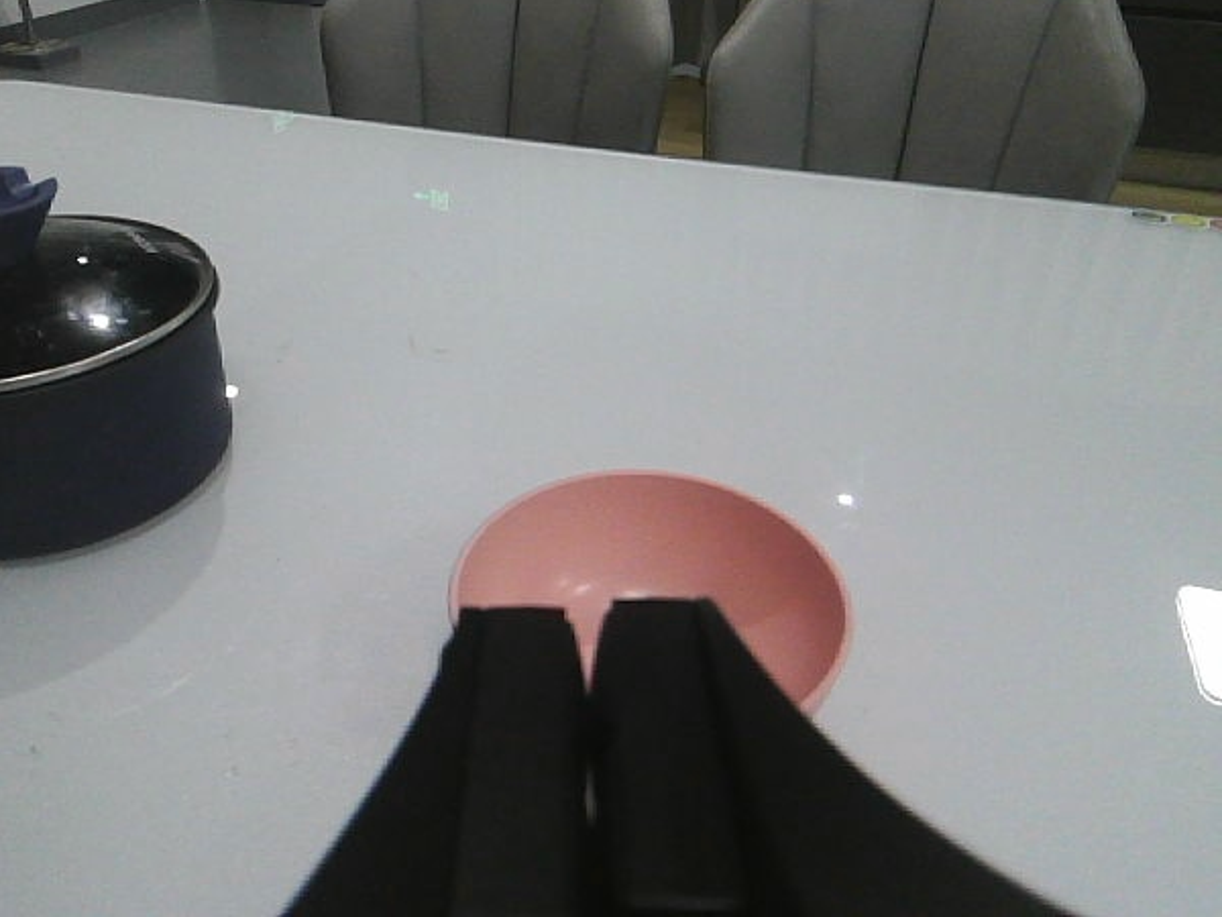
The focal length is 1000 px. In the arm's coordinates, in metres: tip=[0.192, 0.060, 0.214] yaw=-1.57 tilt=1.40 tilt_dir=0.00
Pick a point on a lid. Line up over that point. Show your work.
Lid: pixel (102, 286)
Spot straight below the gripper: (589, 680)
Error right in the image ≈ -0.209 m
Error up in the image ≈ 0.322 m
Image right, in the arm's axes = (cos(yaw), sin(yaw)) = (cos(-1.57), sin(-1.57)) = (0.001, -1.000)
Image up, in the arm's axes = (-sin(yaw), cos(yaw)) = (1.000, 0.001)
Move = error right × image right + error up × image up = -0.209 × (0.001, -1.000) + 0.322 × (1.000, 0.001) = (0.322, 0.209) m
New position = tip + move = (0.192, 0.060) + (0.322, 0.209) = (0.514, 0.269) m
Distance to move = √(0.322² + 0.209²) = 0.384 m
Lined up before the move (within 0.02 m)? 0.384 ≥ 0.02, so no
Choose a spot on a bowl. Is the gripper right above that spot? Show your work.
Bowl: pixel (585, 541)
Spot straight below the gripper: (589, 680)
Error right in the image ≈ 0.000 m
Error up in the image ≈ 0.230 m
Image right, in the arm's axes = (cos(yaw), sin(yaw)) = (cos(-1.57), sin(-1.57)) = (0.001, -1.000)
Image up, in the arm's axes = (-sin(yaw), cos(yaw)) = (1.000, 0.001)
Move = error right × image right + error up × image up = 0.000 × (0.001, -1.000) + 0.230 × (1.000, 0.001) = (0.230, 0.000) m
New position = tip + move = (0.192, 0.060) + (0.230, 0.000) = (0.422, 0.060) m
Distance to move = √(0.230² + 0.000²) = 0.230 m
Lined up (within 0.02 m)? 0.230 ≥ 0.02, so no
